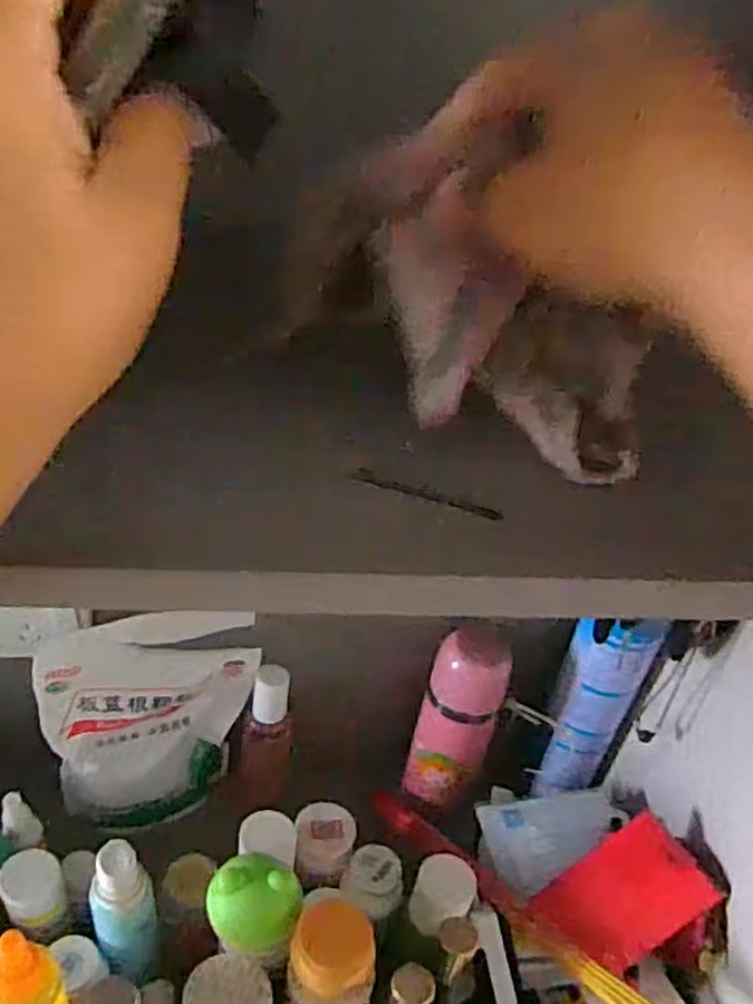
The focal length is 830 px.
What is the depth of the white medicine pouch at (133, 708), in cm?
71.4
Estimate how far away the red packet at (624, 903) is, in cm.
58.8
